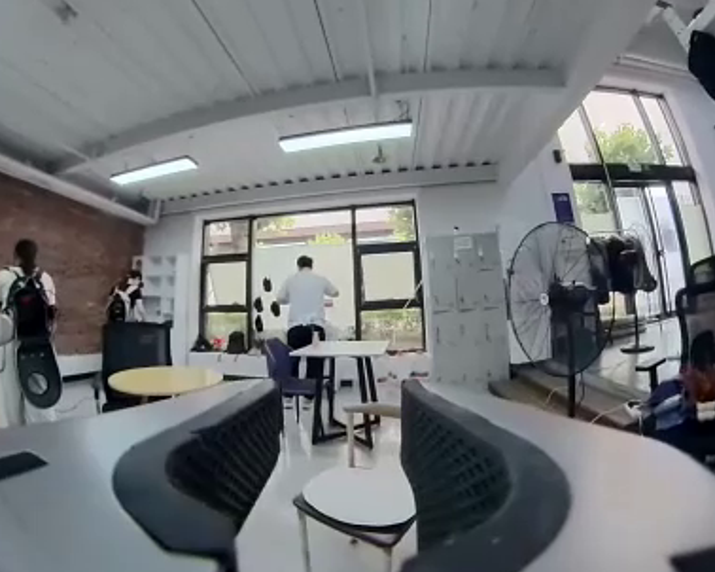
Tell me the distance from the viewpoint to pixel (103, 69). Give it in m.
Depth: 1.534 metres.
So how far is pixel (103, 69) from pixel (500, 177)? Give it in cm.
Best guess: 535.8 centimetres.
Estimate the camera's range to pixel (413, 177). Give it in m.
Looks like 4.300 metres.
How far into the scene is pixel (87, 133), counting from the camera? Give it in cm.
It's roughly 233.7 centimetres from the lens.
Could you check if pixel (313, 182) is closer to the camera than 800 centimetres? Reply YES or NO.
YES
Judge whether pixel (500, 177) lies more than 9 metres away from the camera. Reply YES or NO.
NO
